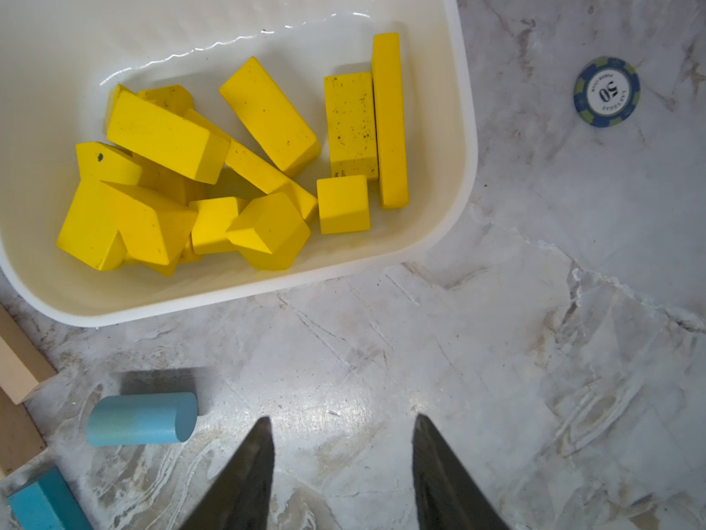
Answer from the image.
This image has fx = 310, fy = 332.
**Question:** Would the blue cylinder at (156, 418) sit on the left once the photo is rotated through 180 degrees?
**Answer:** No

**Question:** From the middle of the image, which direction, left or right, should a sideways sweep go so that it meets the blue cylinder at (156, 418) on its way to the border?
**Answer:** Left

